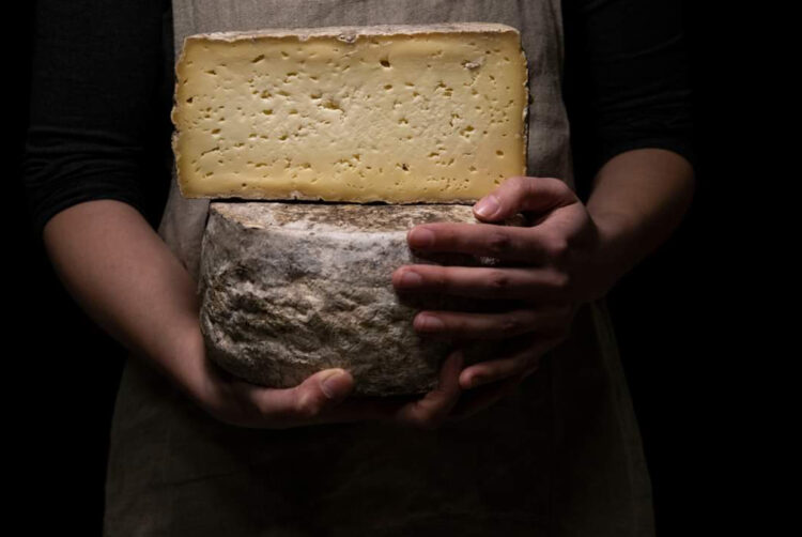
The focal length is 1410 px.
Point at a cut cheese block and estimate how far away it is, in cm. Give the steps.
Pixel: (352, 112)
Edge pixels: (172, 119), (525, 106)
Span in pixels = √((525 − 172)² + (119 − 106)²) = 353 px
True span ≈ 18.5 cm
Distance from the camera = focal length × true span / span in pixels = 1410 × 18.5 / 353 = 73.9 cm
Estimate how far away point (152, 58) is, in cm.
85.5
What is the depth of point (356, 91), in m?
0.735
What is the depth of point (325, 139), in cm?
74.0
